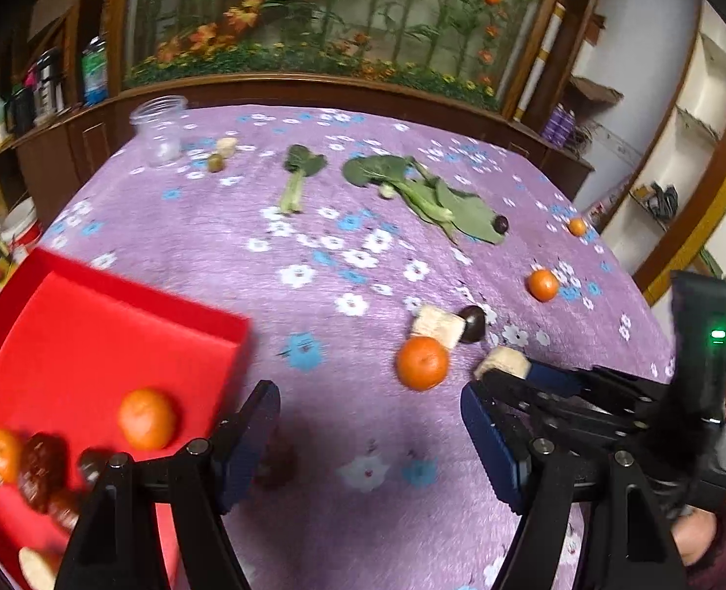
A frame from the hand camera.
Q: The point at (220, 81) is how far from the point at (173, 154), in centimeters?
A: 87.5 cm
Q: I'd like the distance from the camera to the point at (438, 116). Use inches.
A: 44.8 in
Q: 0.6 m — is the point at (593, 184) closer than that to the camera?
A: no
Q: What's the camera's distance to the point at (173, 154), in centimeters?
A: 32.2 cm
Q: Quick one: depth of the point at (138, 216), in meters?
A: 0.243 m
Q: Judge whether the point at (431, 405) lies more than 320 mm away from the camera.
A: no
